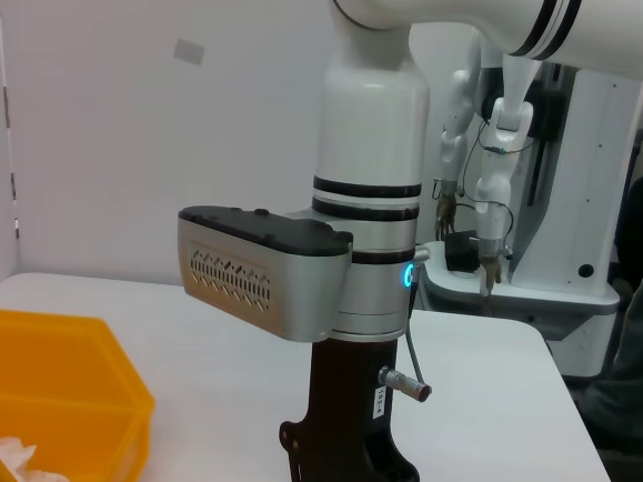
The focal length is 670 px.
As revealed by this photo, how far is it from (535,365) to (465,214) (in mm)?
1700

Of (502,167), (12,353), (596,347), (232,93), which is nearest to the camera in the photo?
(12,353)

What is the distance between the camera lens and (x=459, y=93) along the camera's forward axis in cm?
218.2

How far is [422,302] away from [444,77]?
0.838m

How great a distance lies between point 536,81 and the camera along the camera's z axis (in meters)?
1.916

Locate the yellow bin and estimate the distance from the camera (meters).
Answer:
(53, 383), 0.447 meters

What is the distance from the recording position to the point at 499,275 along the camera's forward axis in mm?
1910

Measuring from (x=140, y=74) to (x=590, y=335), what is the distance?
169.5 centimetres

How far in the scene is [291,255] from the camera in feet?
0.940

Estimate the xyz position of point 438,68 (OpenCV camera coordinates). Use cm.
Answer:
(41.2, -61.2, 241.1)

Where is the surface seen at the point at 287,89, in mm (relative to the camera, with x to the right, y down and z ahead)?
(-35, -156, 697)

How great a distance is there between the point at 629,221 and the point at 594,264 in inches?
7.13

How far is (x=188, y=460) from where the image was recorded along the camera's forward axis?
0.496 metres

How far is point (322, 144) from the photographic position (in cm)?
33.4

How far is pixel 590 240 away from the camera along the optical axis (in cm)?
195.5

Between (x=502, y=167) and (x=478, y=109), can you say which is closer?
(x=502, y=167)

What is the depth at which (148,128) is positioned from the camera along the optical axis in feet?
2.364
